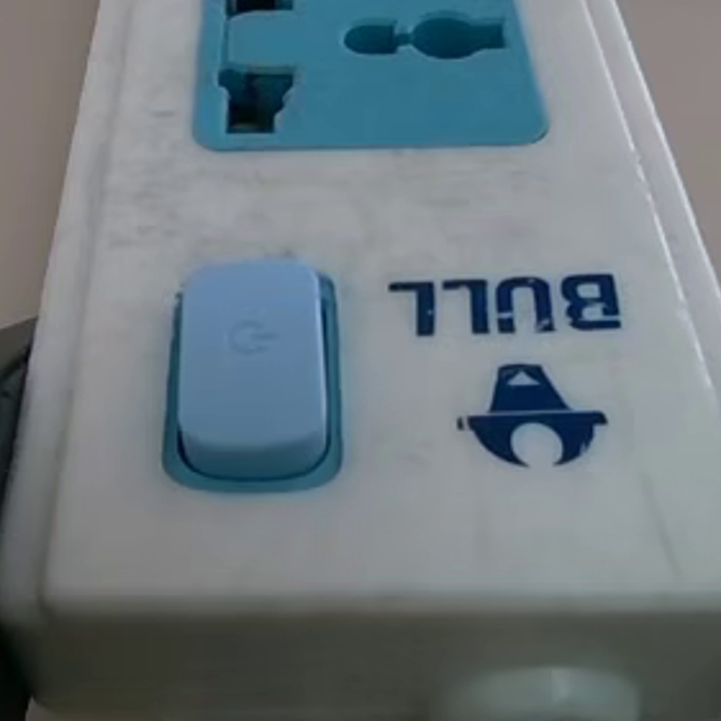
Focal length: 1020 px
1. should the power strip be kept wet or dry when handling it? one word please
dry
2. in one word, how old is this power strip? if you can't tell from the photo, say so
unknown
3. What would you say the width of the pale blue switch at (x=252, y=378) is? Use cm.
Roughly 1.1 cm.
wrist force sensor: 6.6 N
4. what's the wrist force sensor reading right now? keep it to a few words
6.6 N
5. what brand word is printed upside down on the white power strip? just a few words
it says bull
